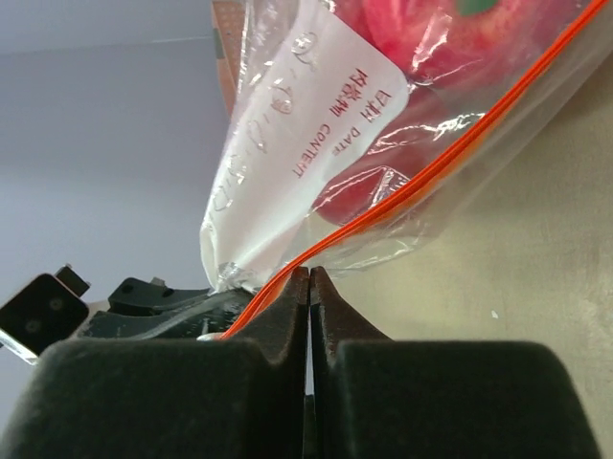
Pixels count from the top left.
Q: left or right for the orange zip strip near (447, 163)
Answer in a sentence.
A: With the gripper as reference, the orange zip strip near (447, 163) sits to the right.
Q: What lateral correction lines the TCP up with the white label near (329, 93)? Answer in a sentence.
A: The lateral offset of the white label near (329, 93) from the gripper fingertips is 7 millimetres to the right.
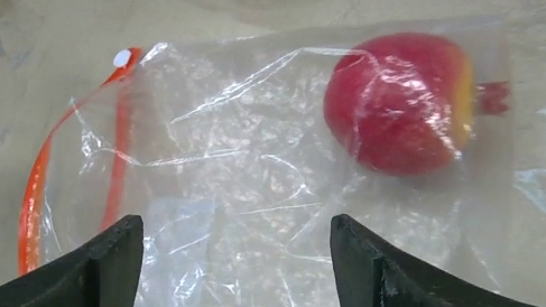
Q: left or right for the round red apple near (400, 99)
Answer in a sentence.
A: With the gripper as reference, the round red apple near (400, 99) sits to the right.
